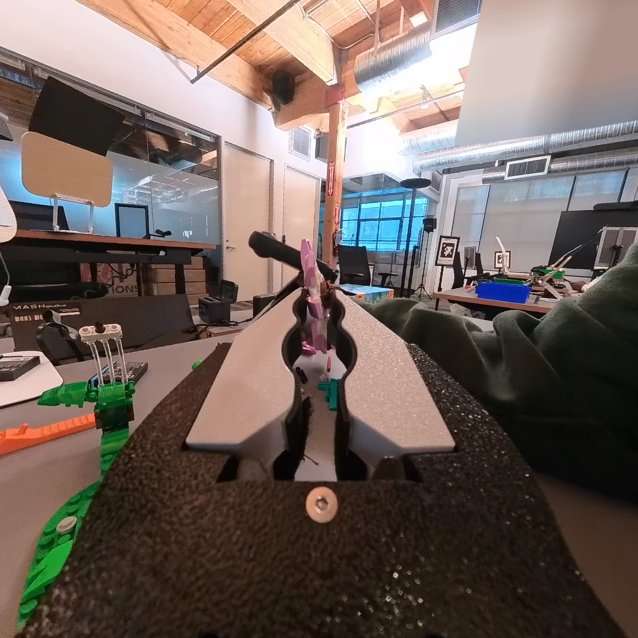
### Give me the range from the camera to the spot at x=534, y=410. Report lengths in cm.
20.9 centimetres

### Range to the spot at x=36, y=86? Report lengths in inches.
100.5 inches

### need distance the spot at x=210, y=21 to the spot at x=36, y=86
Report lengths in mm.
2002 millimetres

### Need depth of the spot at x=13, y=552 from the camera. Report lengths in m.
0.134 metres

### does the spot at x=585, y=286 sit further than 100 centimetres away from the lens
Yes

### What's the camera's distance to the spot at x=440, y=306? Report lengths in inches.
155.7 inches

